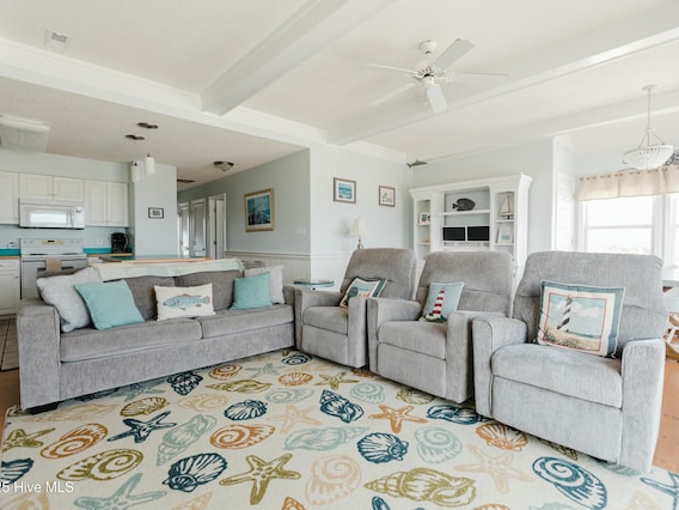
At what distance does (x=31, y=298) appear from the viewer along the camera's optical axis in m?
2.82

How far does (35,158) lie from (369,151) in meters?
4.82

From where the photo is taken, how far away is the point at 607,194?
5.29m

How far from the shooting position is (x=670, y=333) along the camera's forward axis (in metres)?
3.71

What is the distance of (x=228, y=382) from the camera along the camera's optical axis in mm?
2793

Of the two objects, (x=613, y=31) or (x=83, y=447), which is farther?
(x=613, y=31)

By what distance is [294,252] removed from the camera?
211 inches

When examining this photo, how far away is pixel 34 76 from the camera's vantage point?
3.06 metres

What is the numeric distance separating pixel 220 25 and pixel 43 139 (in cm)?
315

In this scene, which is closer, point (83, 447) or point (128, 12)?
point (83, 447)

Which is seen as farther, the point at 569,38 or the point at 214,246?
the point at 214,246

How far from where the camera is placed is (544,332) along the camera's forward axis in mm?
2156

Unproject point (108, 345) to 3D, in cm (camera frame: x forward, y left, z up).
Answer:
(252, 154, -60)

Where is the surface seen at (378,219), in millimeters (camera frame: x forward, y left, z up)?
(5977, -635, 571)

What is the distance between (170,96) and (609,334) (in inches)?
164

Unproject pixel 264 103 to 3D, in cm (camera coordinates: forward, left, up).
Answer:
(418, 83, 170)

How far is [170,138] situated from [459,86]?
3372 millimetres

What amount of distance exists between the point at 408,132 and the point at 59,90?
388 cm

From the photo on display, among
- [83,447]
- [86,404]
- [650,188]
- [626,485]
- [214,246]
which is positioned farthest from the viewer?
[214,246]

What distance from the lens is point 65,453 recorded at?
6.21 feet

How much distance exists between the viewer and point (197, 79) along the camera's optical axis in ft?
11.9

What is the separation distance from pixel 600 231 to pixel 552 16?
13.8ft

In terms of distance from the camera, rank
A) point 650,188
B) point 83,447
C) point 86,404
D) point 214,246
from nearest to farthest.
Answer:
1. point 83,447
2. point 86,404
3. point 650,188
4. point 214,246
